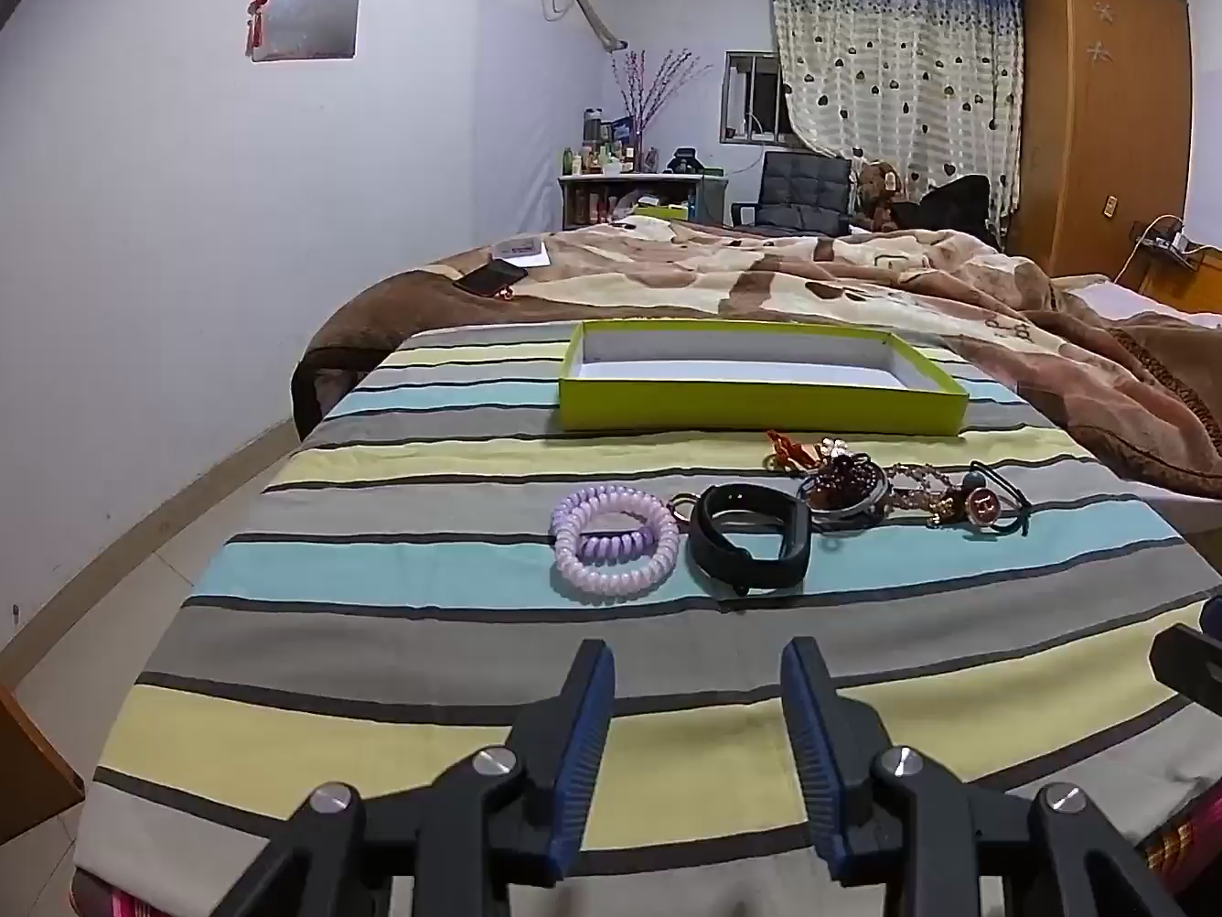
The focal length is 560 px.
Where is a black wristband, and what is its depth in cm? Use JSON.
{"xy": [730, 564], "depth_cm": 22.7}
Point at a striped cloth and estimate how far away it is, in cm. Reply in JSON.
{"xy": [384, 609], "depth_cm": 20.4}
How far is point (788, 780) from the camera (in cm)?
15.3
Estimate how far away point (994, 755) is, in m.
0.16
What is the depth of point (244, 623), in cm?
18.1
